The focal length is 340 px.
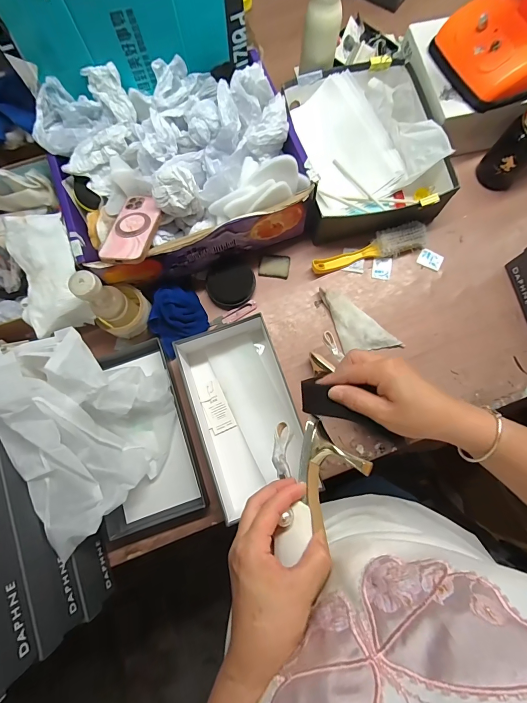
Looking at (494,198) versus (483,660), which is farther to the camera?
(494,198)

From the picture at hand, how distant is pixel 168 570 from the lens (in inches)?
50.69

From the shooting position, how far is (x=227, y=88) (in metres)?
0.514

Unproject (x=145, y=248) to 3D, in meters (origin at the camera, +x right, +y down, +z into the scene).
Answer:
(-0.183, -0.159, 0.530)

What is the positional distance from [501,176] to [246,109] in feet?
1.670

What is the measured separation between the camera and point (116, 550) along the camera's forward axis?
0.583m

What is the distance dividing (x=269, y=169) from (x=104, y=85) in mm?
303

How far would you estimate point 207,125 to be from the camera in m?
0.523

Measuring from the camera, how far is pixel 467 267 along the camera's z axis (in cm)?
67.0

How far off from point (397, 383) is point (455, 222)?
0.531m

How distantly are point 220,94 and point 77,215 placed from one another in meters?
0.299

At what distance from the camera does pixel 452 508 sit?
1.095 m

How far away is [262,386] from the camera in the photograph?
62.8 cm

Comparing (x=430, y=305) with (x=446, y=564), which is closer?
(x=446, y=564)

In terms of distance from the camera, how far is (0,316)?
57.5 centimetres

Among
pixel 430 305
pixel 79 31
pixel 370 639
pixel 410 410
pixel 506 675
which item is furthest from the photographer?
pixel 430 305

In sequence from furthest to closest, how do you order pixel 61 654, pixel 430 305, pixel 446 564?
pixel 61 654 → pixel 430 305 → pixel 446 564

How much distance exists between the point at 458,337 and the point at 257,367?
37.9 cm

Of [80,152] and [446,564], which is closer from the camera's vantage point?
[446,564]

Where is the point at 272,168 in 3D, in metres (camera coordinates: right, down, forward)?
(0.013, -0.279, 0.524)

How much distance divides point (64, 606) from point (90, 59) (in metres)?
0.787

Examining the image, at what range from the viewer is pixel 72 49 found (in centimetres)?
51.4

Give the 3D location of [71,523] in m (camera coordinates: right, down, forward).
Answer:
(-0.268, 0.240, 0.477)
